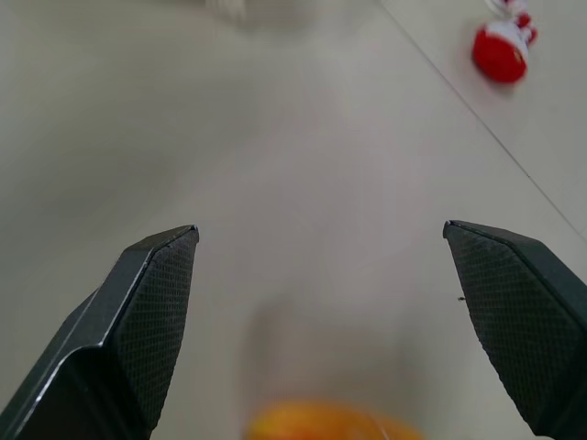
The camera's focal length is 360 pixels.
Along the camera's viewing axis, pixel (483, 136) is 319 mm out.
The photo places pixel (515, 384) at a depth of 72 mm.
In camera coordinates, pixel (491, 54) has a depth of 326 mm.
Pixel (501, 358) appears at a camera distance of 77 mm.
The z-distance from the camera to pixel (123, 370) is 59 mm.
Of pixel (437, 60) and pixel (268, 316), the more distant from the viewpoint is pixel (437, 60).
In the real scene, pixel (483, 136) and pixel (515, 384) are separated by 297 mm, point to point.
